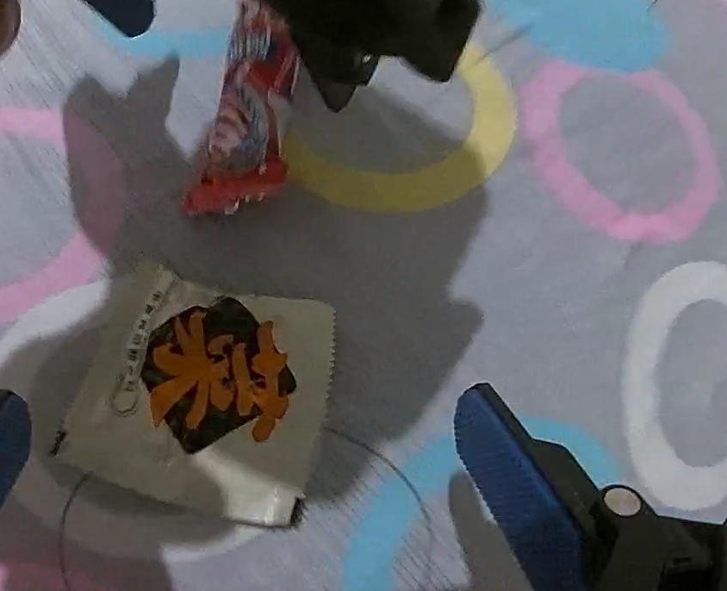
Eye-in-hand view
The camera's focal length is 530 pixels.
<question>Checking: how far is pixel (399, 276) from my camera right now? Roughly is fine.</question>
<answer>18 cm</answer>
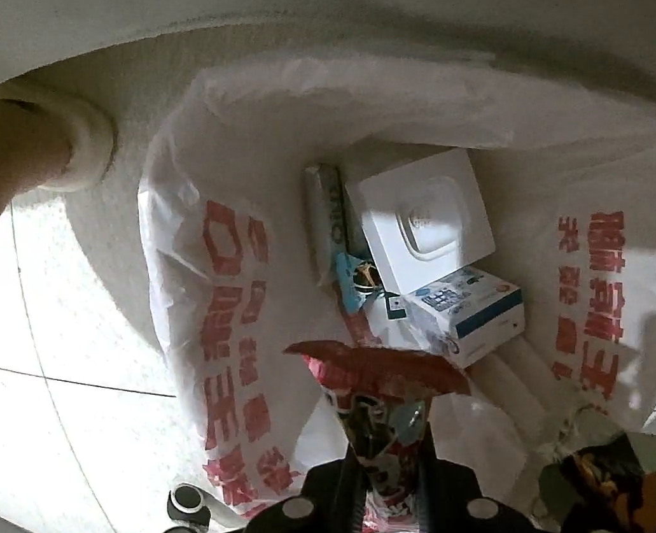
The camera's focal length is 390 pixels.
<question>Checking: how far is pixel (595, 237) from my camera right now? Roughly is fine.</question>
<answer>18 cm</answer>
